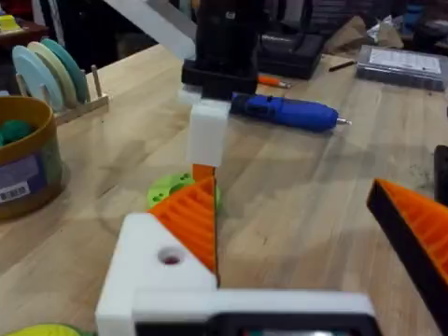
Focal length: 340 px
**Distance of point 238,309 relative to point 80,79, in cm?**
My estimate is 57.6 cm.

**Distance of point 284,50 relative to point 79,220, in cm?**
My estimate is 58.6 cm.

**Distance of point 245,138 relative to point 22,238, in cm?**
My estimate is 34.7 cm.

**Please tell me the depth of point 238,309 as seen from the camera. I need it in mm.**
Approximately 103 mm.

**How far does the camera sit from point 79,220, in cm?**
Roughly 39.6 cm from the viewpoint.

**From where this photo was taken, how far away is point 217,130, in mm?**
The camera is 317 mm from point 217,130.

